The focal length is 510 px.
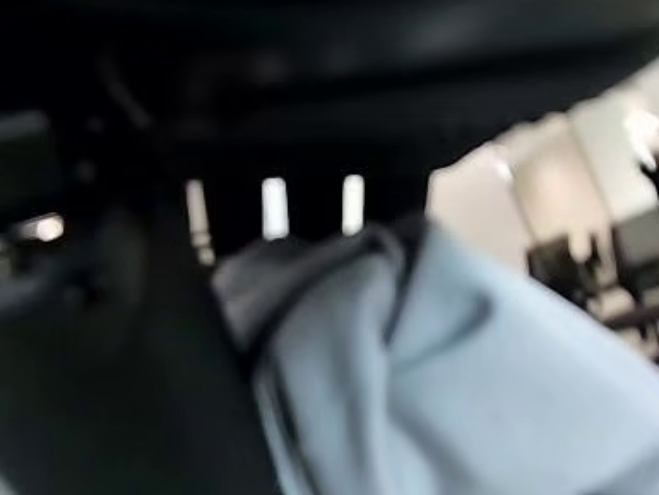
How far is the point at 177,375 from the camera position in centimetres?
7.1

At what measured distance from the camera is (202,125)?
2.55 inches

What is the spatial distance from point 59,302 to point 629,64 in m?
0.074

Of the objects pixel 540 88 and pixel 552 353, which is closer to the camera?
pixel 540 88

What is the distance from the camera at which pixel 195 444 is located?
0.243 feet

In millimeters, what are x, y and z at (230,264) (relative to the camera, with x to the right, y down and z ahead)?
(-18, 3, 94)

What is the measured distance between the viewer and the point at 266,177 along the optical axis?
75 millimetres

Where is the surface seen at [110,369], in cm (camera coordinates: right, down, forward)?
(-2.9, 1.6, 6.5)

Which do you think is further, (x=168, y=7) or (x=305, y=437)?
(x=305, y=437)

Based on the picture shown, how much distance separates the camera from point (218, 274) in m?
0.094

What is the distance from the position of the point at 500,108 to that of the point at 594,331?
0.051 m

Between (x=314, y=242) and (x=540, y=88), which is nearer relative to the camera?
(x=540, y=88)

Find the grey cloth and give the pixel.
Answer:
[483, 480]

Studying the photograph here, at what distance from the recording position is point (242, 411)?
8.0cm

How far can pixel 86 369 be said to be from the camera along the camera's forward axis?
0.064 m

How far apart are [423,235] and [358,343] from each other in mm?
22

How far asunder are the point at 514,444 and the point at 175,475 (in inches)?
2.16

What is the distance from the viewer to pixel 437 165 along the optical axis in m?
0.076
